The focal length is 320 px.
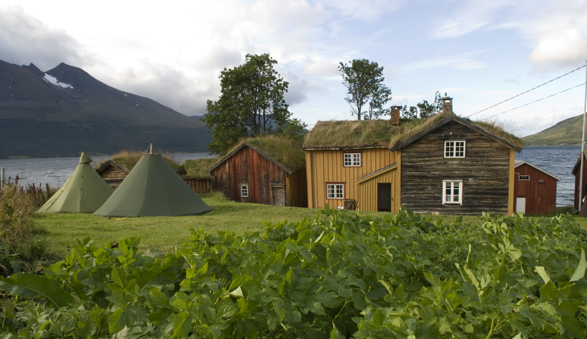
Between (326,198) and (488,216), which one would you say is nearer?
(488,216)

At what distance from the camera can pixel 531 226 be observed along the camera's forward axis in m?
3.00

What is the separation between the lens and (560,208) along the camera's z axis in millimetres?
31641

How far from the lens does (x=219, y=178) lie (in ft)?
82.2

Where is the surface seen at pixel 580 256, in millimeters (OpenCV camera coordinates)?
(1665, 504, 1850)

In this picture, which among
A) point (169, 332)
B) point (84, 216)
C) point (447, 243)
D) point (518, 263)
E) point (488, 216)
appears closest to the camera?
point (169, 332)

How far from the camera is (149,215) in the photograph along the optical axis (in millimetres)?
13906

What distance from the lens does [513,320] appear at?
964 millimetres

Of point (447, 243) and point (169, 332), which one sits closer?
point (169, 332)

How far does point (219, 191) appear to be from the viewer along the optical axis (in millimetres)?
25234

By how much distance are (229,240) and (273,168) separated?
21.1 meters

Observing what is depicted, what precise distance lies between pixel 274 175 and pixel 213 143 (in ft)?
64.1

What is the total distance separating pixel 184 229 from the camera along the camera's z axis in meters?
10.6

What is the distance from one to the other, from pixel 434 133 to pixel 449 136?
85cm

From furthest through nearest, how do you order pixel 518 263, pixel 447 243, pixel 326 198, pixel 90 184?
1. pixel 326 198
2. pixel 90 184
3. pixel 447 243
4. pixel 518 263

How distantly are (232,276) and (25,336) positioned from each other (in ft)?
2.64

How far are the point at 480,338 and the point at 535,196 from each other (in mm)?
38528

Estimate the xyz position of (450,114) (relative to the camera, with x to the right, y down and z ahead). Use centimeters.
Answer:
(936, -329, 1900)

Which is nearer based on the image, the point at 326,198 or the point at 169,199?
the point at 169,199

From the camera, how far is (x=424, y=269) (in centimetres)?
165

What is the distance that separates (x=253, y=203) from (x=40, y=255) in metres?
14.4

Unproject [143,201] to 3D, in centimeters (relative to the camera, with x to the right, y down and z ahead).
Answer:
(-673, 145, 1426)

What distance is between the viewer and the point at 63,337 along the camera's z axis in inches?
46.3
